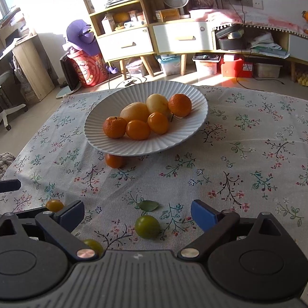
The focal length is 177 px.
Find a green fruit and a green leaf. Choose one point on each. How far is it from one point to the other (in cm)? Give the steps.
Green fruit: at (146, 227), depth ~ 17.4 cm
Green leaf: at (148, 205), depth ~ 21.2 cm
Gap in the image plane ~ 1.5 cm
Depth gap = 21.2 - 17.4 = 3.8 cm
Straight-line distance = sqrt(gap in the image plane**2 + depth gap**2) = sqrt(1.5**2 + 3.8**2) = 4.1 cm
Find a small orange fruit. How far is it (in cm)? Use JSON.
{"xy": [54, 205], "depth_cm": 22.1}
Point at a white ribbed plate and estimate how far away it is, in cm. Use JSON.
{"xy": [196, 104], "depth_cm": 27.3}
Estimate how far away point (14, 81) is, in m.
1.417
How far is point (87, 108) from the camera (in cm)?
40.9
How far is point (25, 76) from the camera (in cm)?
135.9
